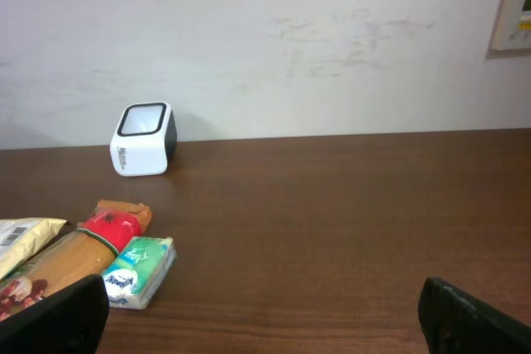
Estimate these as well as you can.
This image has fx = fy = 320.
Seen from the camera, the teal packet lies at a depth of 29.9 centimetres.
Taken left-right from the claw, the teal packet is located 12.1 centimetres to the left.
